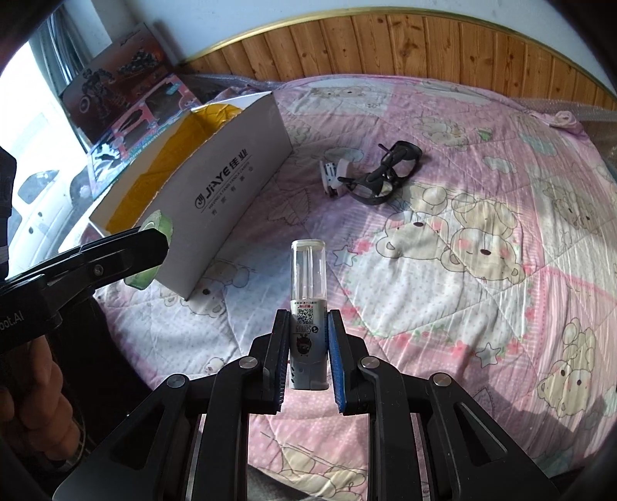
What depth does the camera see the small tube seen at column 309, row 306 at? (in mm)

About 117 millimeters.

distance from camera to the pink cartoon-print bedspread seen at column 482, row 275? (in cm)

The depth is 20.0 centimeters.

